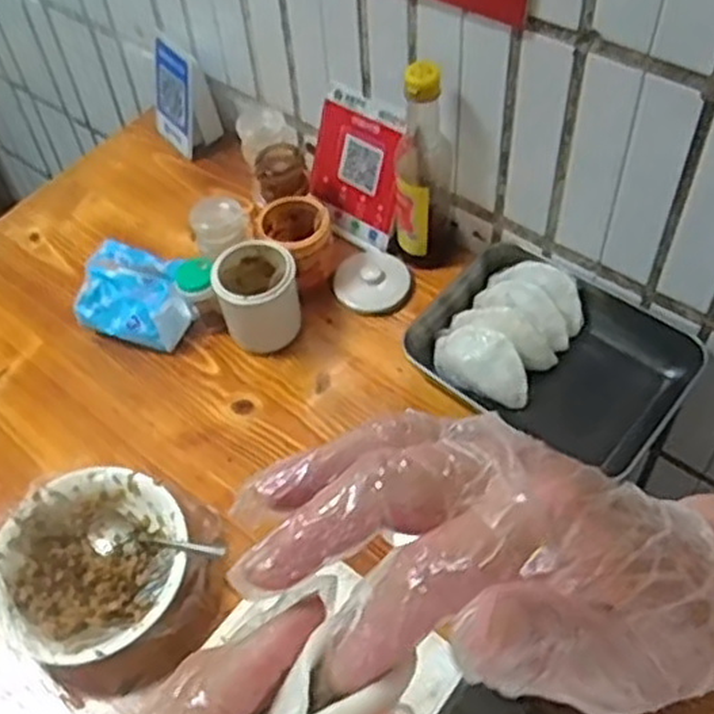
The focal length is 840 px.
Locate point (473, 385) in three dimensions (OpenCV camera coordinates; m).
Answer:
(0.118, 0.028, 0.864)

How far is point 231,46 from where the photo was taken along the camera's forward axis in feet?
3.33

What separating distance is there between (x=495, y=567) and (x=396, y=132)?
0.73 m

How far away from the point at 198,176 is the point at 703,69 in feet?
2.15

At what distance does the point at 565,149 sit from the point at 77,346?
1.839 feet

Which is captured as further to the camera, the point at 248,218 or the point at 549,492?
the point at 248,218

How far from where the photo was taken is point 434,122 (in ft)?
2.81

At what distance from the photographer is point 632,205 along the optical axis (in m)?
0.79

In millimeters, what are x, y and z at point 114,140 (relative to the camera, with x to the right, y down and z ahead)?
(-341, -305, 1157)

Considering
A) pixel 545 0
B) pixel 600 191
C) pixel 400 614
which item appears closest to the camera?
pixel 400 614

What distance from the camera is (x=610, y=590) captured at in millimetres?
233

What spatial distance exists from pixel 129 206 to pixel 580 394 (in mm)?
597

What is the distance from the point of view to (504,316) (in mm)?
854

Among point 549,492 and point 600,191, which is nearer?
point 549,492

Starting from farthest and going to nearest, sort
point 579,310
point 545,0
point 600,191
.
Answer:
point 579,310, point 600,191, point 545,0

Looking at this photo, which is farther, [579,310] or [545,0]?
[579,310]

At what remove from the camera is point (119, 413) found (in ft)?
2.87

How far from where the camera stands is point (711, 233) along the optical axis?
0.76m

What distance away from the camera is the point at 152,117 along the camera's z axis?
3.836 ft

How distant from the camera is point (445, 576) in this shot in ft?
0.76

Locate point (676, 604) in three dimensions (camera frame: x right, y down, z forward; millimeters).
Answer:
(88, 68, 239)

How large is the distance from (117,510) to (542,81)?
552 millimetres

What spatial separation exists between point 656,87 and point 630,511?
0.52 meters
